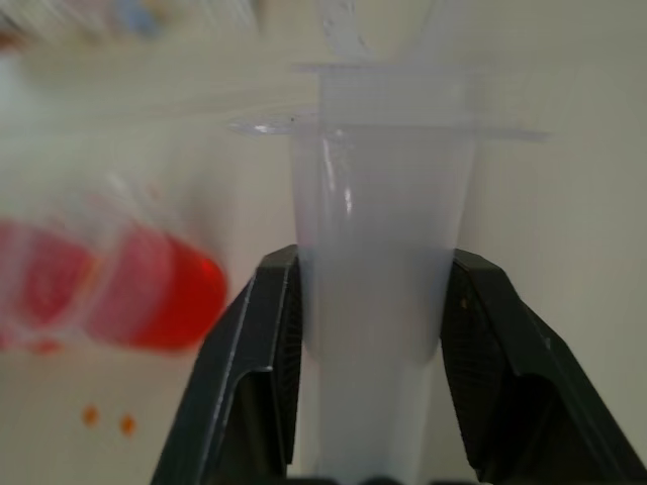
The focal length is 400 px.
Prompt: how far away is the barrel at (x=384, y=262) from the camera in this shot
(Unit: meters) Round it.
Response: Approx. 0.08 m

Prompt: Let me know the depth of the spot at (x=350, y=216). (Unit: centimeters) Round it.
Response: Approx. 8 cm

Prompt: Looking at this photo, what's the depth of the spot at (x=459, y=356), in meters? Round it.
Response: Approx. 0.07 m

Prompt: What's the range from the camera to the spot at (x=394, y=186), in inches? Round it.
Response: Approx. 3 in

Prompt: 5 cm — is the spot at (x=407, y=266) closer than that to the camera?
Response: No

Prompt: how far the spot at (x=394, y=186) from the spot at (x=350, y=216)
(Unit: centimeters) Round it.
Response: Approx. 1 cm

